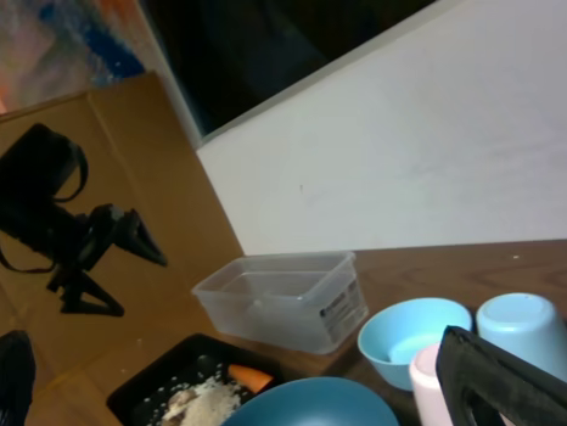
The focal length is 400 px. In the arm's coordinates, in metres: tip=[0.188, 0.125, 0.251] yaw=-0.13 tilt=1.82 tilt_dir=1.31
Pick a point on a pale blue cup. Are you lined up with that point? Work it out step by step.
Pale blue cup: pixel (521, 324)
Going straight down, the gripper lands: below the picture
Gap right in the picture ≈ 0.163 m
Gap up in the picture ≈ 0.206 m
Picture right, in the arm's axes = (cos(yaw), sin(yaw)) = (cos(-0.13), sin(-0.13)) = (0.992, -0.130)
Picture up, in the arm's axes = (-sin(yaw), cos(yaw)) = (0.130, 0.992)
Move = gap right × picture right + gap up × picture up = 0.163 × (0.992, -0.130) + 0.206 × (0.130, 0.992) = (0.188, 0.183) m
Goal = tip + move = (0.188, 0.125) + (0.188, 0.183) = (0.376, 0.308) m
Distance to move = √(0.188² + 0.183²) = 0.262 m
Lined up (within 0.02 m)? 0.262 ≥ 0.02, so no
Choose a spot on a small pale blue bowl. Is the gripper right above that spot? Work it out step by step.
Small pale blue bowl: pixel (404, 329)
Going straight down, the gripper lands: below the picture
Gap right in the picture ≈ 0.107 m
Gap up in the picture ≈ 0.356 m
Picture right, in the arm's axes = (cos(yaw), sin(yaw)) = (cos(-0.13), sin(-0.13)) = (0.992, -0.130)
Picture up, in the arm's axes = (-sin(yaw), cos(yaw)) = (0.130, 0.992)
Move = gap right × picture right + gap up × picture up = 0.107 × (0.992, -0.130) + 0.356 × (0.130, 0.992) = (0.152, 0.339) m
Goal = tip + move = (0.188, 0.125) + (0.152, 0.339) = (0.340, 0.464) m
Distance to move = √(0.152² + 0.339²) = 0.372 m
Lined up (within 0.02 m)? 0.372 ≥ 0.02, so no
